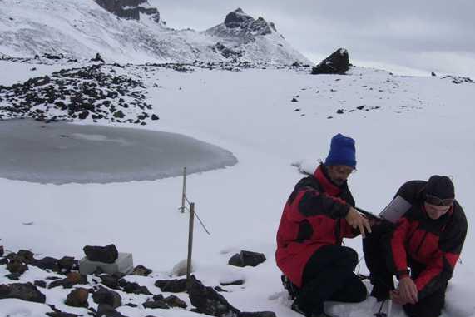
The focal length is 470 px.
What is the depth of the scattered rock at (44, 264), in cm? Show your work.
Edge pixels: (33, 262), (57, 263)
Actual span ≈ 25.4 cm
Span in pixels = √((57 − 33)² + (263 − 262)²) = 24 px
Depth = focal length × actual span ÷ span in pixels = 470 × 25.4 ÷ 24 = 497.4 cm
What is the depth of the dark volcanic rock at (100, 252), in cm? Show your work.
Edge pixels: (84, 254), (118, 252)
Actual span ≈ 35.7 cm
Span in pixels = √((118 − 84)² + (254 − 252)²) = 34 px
Depth = focal length × actual span ÷ span in pixels = 470 × 35.7 ÷ 34 = 493.5 cm
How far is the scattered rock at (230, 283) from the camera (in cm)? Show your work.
Edge pixels: (220, 285), (244, 281)
Actual span ≈ 26.7 cm
Span in pixels = √((244 − 220)² + (285 − 281)²) = 24 px
Depth = focal length × actual span ÷ span in pixels = 470 × 26.7 ÷ 24 = 522.9 cm
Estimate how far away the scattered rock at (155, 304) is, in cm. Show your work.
Edge pixels: (142, 304), (167, 304)
Actual span ≈ 20.1 cm
Span in pixels = 167 − 142 = 25 px
Depth = focal length × actual span ÷ span in pixels = 470 × 20.1 ÷ 25 = 377.9 cm
